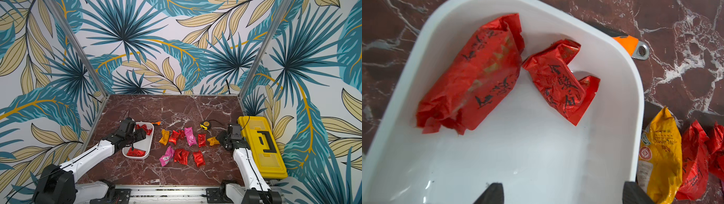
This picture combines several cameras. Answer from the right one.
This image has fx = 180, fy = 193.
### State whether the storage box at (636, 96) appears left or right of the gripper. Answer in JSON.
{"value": "right"}

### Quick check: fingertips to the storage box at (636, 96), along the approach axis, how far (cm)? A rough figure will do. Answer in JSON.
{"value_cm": 7}

